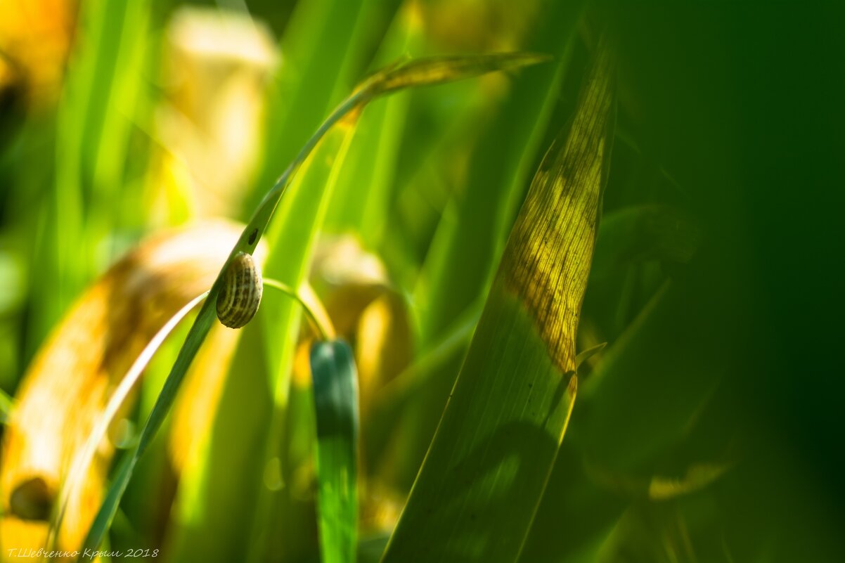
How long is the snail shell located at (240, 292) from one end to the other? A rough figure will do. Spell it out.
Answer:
Fourteen millimetres
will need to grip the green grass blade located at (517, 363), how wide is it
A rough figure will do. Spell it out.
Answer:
Twenty-two millimetres
